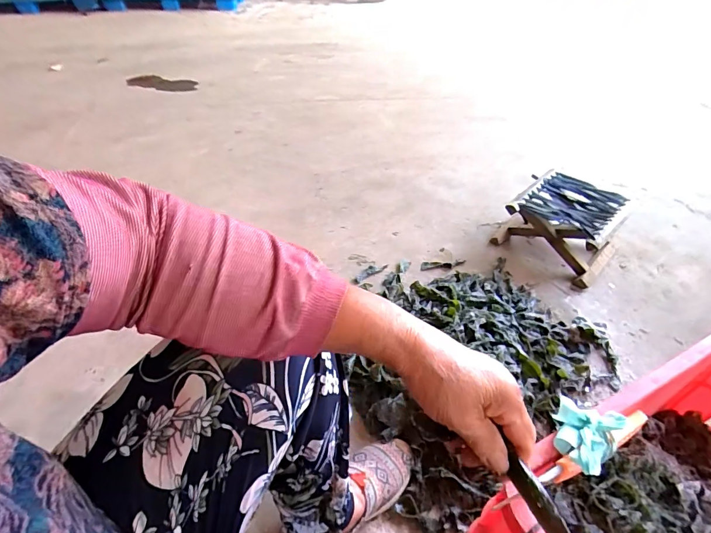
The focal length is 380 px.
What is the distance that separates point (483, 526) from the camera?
0.403 m

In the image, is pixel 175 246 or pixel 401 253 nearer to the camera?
pixel 175 246

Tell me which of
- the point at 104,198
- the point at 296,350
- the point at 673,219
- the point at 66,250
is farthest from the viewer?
the point at 673,219

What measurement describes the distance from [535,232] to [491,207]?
0.655ft

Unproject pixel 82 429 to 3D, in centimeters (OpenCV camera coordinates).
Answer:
(-21.3, 12.7, 29.6)

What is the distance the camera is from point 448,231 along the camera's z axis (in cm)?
107.6

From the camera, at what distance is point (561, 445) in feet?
1.120

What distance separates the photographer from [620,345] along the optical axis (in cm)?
80.1

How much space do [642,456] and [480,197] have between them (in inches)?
34.05

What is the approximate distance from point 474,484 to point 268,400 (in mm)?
427

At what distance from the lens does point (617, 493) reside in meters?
0.414

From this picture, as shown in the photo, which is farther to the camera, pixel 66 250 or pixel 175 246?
pixel 175 246

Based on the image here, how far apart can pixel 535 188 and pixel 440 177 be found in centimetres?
34.6

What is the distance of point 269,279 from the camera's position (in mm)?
248

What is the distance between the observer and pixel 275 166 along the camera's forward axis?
136.6cm

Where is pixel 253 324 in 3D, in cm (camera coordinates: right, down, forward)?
(-6.5, 3.7, 24.2)

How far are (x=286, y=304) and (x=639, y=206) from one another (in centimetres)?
136.6

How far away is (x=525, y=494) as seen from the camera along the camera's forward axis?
0.798ft

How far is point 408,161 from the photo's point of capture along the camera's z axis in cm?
136.6

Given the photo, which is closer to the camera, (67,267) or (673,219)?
(67,267)

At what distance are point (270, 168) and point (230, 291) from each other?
1.216 metres

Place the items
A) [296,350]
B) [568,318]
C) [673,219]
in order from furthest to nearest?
[673,219]
[568,318]
[296,350]

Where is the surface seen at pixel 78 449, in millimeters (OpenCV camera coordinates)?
(-211, 140, 290)
